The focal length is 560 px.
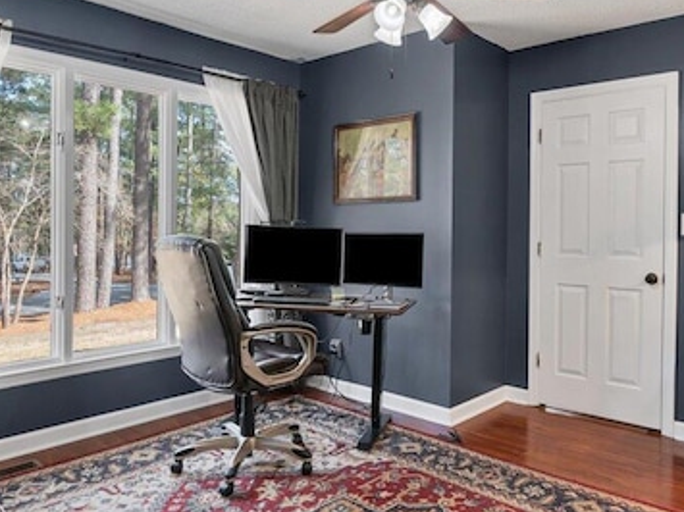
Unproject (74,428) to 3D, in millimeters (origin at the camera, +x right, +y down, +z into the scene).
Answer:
(-1492, 963, 3297)

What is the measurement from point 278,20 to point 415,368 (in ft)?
7.92

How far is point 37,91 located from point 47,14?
16.6 inches

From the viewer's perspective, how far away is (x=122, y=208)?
3553mm

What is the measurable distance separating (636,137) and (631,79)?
367mm

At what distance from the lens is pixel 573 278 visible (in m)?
3.68

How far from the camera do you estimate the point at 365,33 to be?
145 inches

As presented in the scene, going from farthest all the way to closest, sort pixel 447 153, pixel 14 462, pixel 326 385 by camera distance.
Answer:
pixel 326 385 → pixel 447 153 → pixel 14 462

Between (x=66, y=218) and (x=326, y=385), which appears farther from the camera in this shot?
(x=326, y=385)

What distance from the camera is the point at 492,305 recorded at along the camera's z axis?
389 cm

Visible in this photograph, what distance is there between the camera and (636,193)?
133 inches

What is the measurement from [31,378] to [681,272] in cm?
372

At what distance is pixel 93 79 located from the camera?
3.37 m

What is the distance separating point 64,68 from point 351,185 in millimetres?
1941

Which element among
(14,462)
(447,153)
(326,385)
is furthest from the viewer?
(326,385)

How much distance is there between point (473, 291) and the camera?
3.71 metres

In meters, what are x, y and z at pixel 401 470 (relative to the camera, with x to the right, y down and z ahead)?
(0.31, 1.08, 2.85)

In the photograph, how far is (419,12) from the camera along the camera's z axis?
250 centimetres

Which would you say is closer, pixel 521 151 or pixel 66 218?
pixel 66 218

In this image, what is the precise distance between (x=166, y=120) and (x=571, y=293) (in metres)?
2.92

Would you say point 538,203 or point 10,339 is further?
point 538,203

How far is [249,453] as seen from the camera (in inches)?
110

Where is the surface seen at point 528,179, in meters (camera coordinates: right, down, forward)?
(1.34, -0.54, 3.87)
